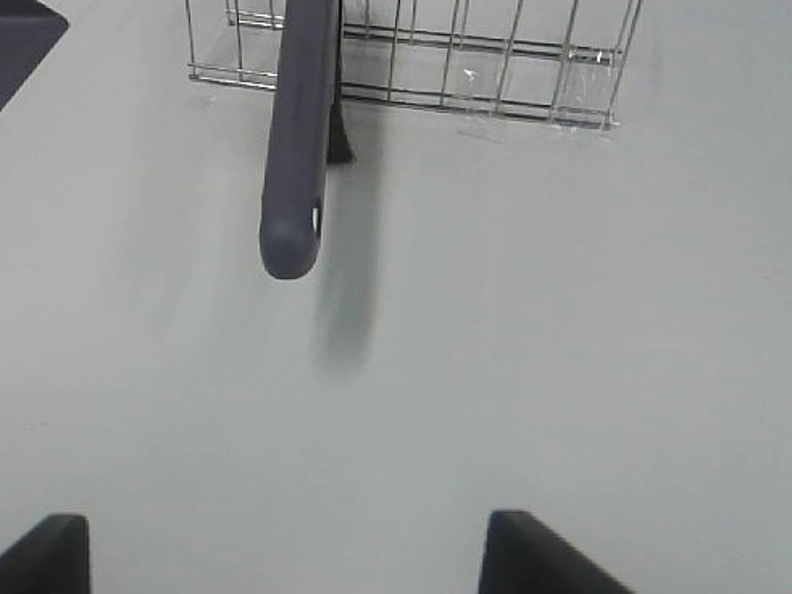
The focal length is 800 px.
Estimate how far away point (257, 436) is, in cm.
40.2
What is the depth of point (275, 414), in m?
0.41
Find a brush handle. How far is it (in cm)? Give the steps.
Pixel: (305, 92)
Endpoints: (270, 136), (328, 141)
Span in the image = √((328 - 270)² + (141 - 136)²) = 58 px
True span ≈ 2.7 cm
Distance from the camera = focal length · true span / span in the image = 800 · 2.7 / 58 = 37.2 cm
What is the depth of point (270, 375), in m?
0.42
